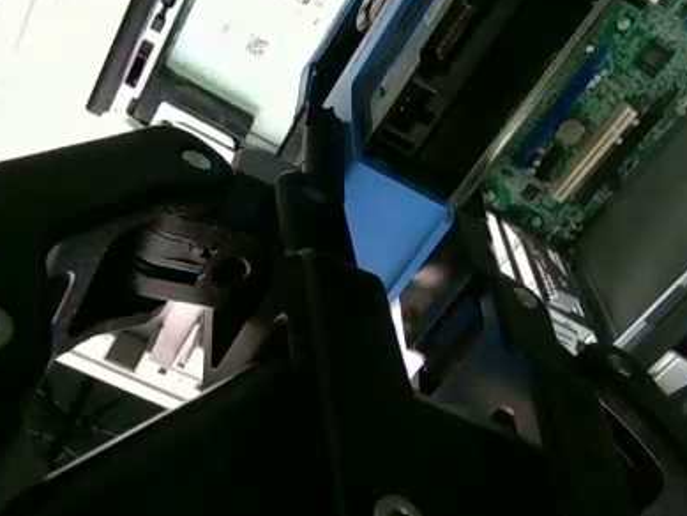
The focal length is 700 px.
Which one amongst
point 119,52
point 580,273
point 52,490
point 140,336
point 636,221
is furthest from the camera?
point 140,336

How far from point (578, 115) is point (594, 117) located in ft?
0.041

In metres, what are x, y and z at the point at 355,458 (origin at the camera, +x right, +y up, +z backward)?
(0.001, -0.020, -0.071)

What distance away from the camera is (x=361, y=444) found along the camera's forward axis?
0.073m

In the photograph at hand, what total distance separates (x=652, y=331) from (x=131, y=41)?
1.099 feet

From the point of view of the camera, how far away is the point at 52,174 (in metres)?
0.089

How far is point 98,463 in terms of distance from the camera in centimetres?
6.6

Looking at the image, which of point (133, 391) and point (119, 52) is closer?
point (119, 52)

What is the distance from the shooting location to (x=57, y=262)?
0.276 feet

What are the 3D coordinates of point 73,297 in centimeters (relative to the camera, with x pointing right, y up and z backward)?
(-3.6, -0.5, -9.3)

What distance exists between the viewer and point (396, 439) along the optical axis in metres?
0.076

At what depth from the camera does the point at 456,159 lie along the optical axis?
0.138 metres

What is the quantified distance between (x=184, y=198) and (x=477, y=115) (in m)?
0.064

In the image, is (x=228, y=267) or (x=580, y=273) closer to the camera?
(x=228, y=267)

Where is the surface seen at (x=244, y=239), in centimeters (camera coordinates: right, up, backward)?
(-1.5, 0.3, -10.7)

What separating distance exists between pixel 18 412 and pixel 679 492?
90 millimetres

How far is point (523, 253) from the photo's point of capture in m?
0.515

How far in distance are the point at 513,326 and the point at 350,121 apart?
5.8cm

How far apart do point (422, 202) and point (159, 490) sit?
0.084 m

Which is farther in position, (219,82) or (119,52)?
(219,82)

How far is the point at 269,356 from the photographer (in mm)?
93

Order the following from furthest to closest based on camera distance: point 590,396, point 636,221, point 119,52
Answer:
1. point 636,221
2. point 119,52
3. point 590,396

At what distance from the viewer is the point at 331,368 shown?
8.0cm
